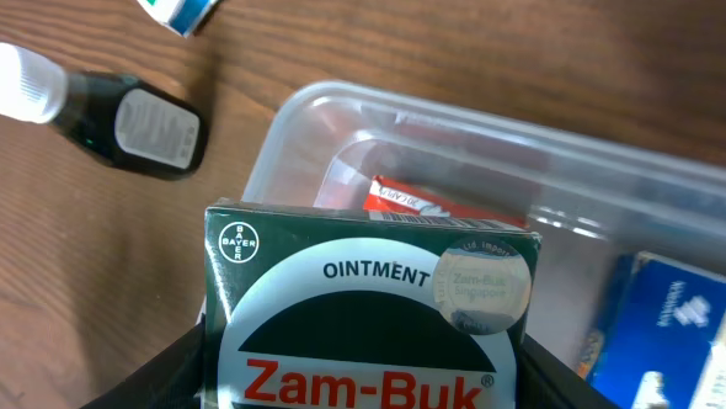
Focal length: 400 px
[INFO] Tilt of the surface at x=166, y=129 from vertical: 0°
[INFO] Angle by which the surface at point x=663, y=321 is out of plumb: 88°
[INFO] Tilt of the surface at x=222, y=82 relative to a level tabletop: 0°
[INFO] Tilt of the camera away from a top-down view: 21°
